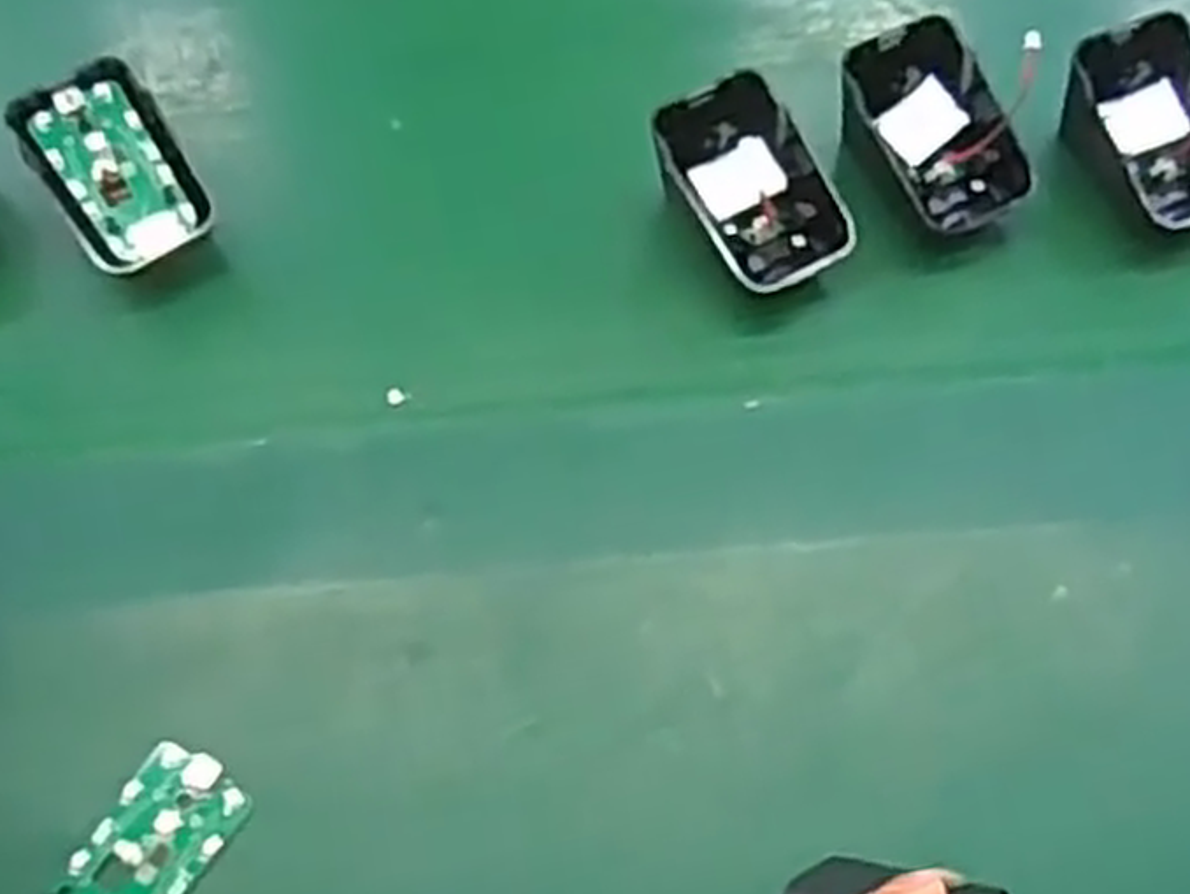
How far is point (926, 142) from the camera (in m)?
0.43
